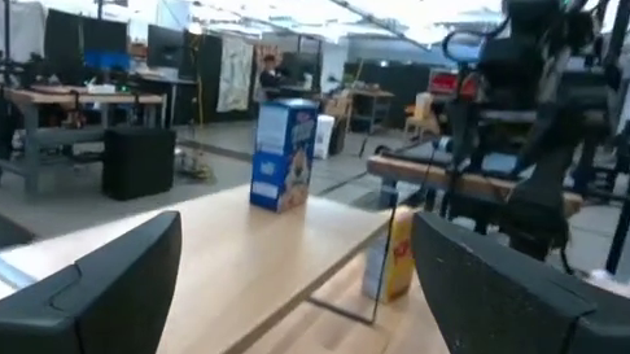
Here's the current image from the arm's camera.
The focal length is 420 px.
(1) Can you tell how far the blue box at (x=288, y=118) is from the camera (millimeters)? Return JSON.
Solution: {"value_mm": 455}
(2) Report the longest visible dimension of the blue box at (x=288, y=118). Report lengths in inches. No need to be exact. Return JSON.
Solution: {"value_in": 5}
